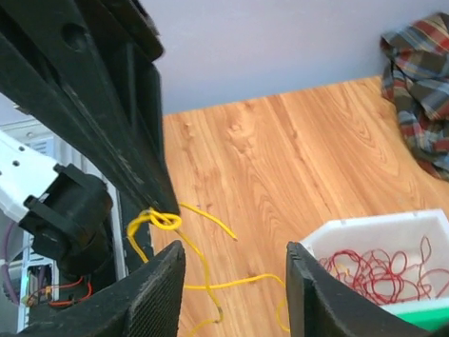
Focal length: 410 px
Where does the white box at pixel x=392, y=232 sit laterally compared with the fingertips?
A) right: 6.8 inches
B) left: 6.8 inches

A) right: 6.8 inches

Forward distance along the gripper's axis, fingertips to the white box at pixel x=392, y=232?
A) 2.8 inches
B) 5.7 inches
C) 8.1 inches
D) 4.0 inches

C) 8.1 inches

